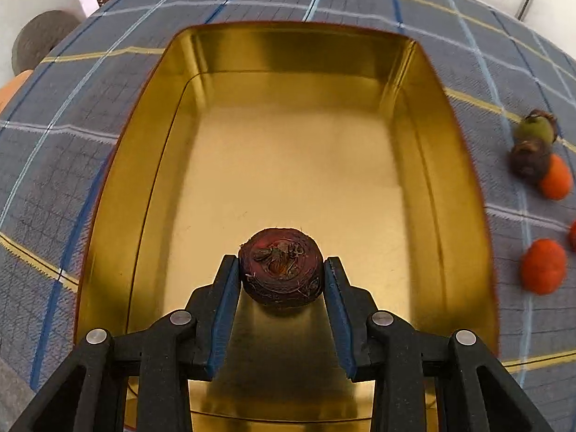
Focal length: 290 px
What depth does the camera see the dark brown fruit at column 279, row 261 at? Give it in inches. 4.3
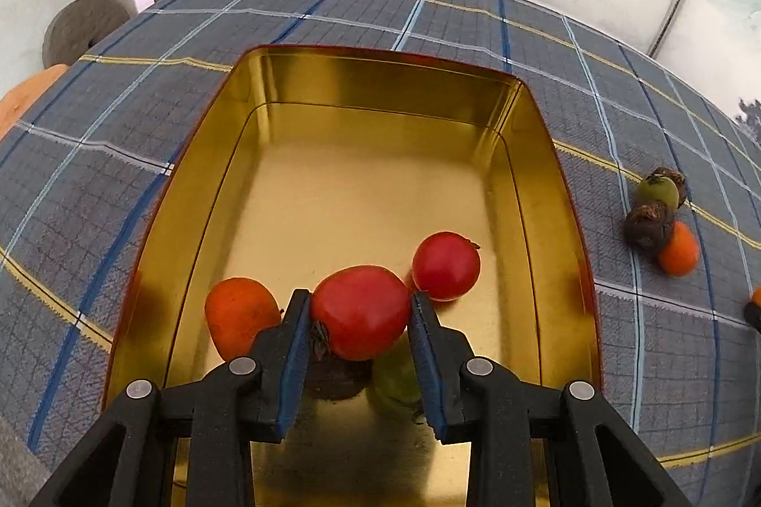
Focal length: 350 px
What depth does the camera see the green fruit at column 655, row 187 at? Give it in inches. 7.1
